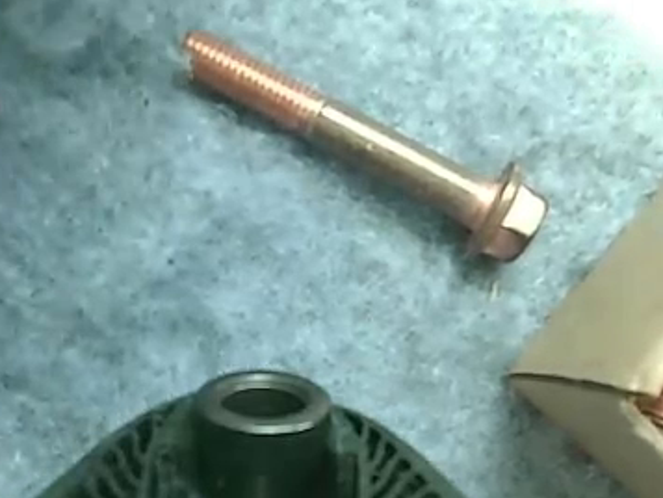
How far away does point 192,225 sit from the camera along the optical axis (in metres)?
0.159

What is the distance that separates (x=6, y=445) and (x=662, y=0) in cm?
15.7

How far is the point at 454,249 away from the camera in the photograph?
165mm

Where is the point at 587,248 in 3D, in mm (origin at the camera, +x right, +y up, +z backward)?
(51, 0, -170)

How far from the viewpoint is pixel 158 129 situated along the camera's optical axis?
0.160 metres

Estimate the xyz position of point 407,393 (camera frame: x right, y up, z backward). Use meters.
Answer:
(0.015, -0.028, -0.161)

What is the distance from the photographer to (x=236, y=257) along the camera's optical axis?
15.9 cm

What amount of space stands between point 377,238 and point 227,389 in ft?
0.190

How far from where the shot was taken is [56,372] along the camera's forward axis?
152mm

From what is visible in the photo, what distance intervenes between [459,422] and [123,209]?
7.6cm

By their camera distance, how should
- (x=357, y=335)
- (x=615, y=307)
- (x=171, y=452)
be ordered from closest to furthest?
(x=171, y=452)
(x=615, y=307)
(x=357, y=335)

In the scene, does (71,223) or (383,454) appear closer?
(383,454)

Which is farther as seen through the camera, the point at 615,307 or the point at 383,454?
the point at 615,307

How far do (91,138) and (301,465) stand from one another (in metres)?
0.081

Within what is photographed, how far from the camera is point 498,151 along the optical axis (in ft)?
0.555

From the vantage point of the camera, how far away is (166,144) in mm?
160

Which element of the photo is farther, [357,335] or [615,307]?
[357,335]

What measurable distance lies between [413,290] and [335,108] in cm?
3.8

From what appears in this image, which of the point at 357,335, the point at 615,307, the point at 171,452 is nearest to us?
the point at 171,452

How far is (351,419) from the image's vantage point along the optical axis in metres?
0.122

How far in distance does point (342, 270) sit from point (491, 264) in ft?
0.097

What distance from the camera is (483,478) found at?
16.2 centimetres

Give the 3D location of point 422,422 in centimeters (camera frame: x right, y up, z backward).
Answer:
(1.7, -3.3, -16.1)
